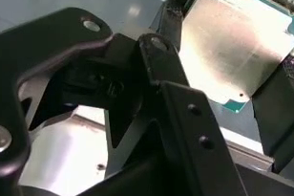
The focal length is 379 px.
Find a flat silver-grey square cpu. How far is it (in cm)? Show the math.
Pixel: (247, 33)
Edges: (183, 18), (275, 68)
Apparent size = √((275 − 183)² + (68 − 18)²) = 105 px
Physical size ≈ 4.2 cm
Depth = focal length × physical size ÷ apparent size = 379 × 4.2 ÷ 105 = 15.2 cm
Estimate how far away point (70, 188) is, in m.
0.42
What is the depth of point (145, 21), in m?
0.29
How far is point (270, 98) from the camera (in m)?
0.15
